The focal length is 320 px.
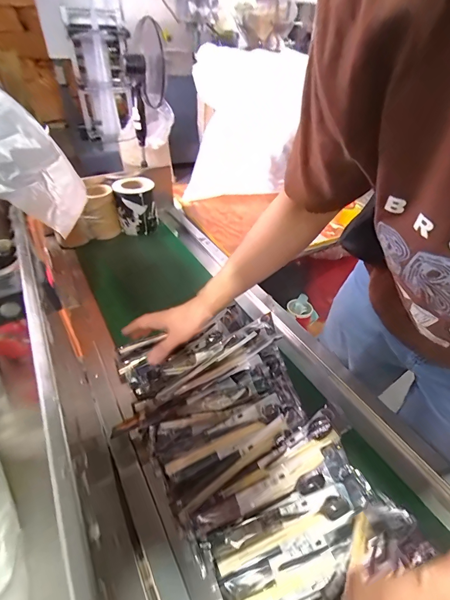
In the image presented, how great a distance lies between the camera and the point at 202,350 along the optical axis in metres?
0.573

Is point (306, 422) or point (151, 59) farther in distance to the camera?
point (151, 59)

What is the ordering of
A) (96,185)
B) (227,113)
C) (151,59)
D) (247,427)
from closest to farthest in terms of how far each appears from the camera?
(247,427) → (96,185) → (227,113) → (151,59)

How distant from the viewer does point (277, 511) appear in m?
0.425

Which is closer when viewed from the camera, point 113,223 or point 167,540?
point 167,540

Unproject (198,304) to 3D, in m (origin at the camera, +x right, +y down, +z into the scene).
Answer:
(-0.041, 0.007, 0.476)

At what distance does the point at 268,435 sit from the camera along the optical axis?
1.579 feet

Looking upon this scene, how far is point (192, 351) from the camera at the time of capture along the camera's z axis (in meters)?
0.576

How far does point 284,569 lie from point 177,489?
16.5 cm

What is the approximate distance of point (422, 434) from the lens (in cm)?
55.7

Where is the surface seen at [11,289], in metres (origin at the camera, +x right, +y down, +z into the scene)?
(-0.244, -0.012, 0.362)

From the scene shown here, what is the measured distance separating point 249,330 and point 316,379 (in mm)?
242

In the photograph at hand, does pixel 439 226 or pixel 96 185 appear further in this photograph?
pixel 96 185

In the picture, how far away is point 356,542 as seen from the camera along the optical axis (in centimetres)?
39.5

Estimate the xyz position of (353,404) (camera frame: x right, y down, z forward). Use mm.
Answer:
(270, 220, 663)

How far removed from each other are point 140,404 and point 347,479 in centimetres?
33.3

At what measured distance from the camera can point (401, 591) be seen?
28.6 centimetres

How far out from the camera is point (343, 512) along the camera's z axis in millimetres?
429

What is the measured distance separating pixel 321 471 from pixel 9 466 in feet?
1.439

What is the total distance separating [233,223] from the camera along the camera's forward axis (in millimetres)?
1073

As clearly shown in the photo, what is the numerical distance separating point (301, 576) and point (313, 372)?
39.6 cm

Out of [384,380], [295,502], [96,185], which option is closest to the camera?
[295,502]
